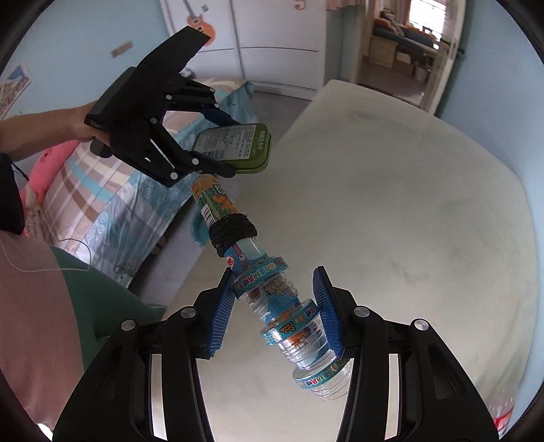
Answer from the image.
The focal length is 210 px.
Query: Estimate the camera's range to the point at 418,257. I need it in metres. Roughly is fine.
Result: 0.23
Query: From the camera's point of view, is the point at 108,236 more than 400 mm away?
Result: Yes.
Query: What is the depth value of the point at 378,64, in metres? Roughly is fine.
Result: 2.33
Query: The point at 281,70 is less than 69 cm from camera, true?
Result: No.
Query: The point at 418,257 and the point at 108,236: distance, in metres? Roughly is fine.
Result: 1.00
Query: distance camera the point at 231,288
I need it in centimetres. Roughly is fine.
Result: 10
